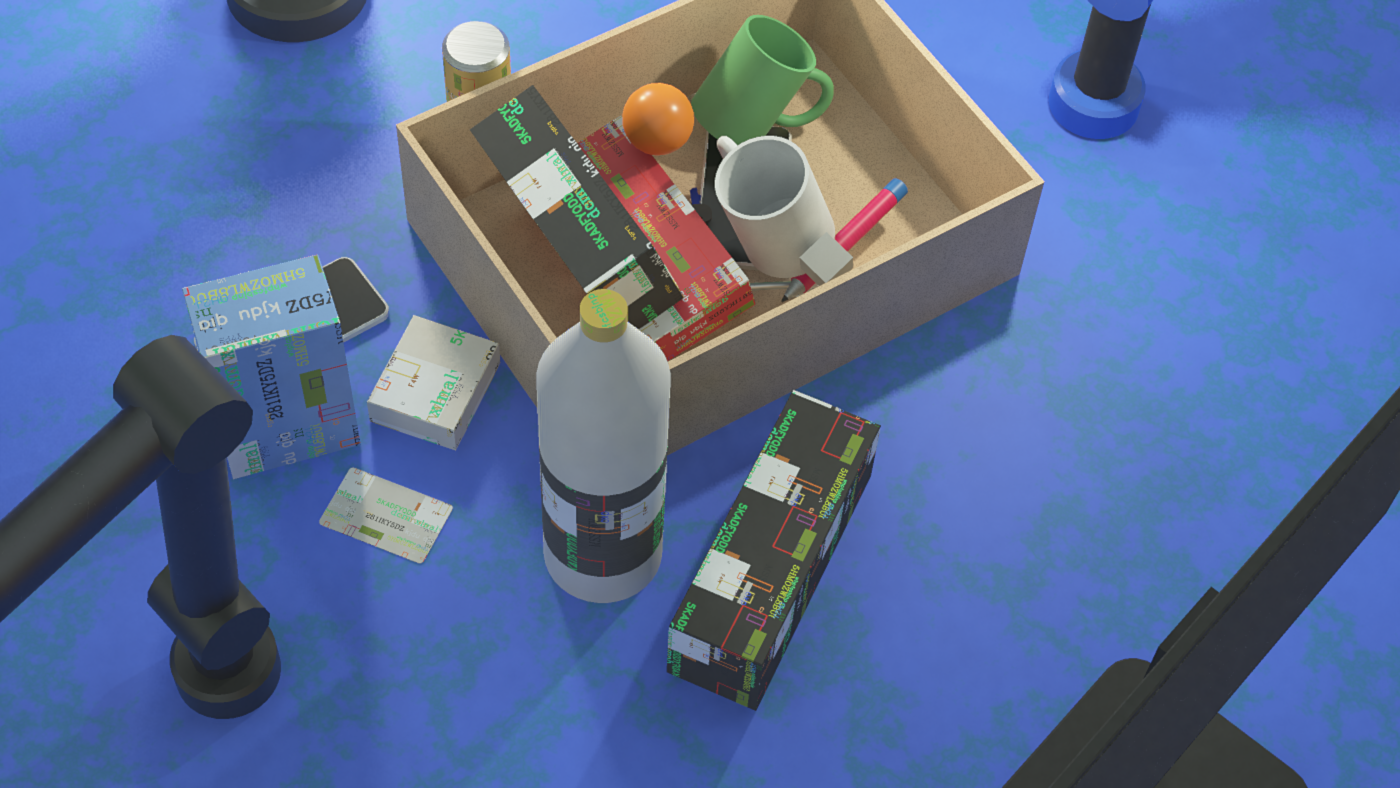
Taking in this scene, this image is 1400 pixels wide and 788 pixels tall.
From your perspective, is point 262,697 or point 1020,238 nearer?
point 262,697

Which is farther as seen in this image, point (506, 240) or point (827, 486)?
point (506, 240)

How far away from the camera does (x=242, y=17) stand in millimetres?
1915

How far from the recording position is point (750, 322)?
1635mm

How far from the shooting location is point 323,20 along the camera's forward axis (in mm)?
1906

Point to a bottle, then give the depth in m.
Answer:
[603,453], 1.465 m

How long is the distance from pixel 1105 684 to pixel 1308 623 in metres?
0.17

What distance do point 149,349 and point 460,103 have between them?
1.596 ft

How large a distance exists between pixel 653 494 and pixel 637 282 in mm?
195

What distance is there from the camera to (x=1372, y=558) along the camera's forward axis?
1.69 m

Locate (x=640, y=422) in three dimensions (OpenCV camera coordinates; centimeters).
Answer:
(-3.8, 1.8, 144.9)

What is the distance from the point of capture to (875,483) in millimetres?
1704

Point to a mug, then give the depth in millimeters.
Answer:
(759, 82), 1793 millimeters

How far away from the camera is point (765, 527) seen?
1.59 meters

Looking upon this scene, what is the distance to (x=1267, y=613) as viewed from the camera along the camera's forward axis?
1.34m

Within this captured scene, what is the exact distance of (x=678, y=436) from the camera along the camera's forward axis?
1.70 metres

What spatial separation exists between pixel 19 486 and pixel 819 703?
2.026ft

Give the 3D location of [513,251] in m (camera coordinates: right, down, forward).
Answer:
(-0.150, -0.115, 1.807)

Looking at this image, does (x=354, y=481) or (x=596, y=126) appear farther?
(x=596, y=126)
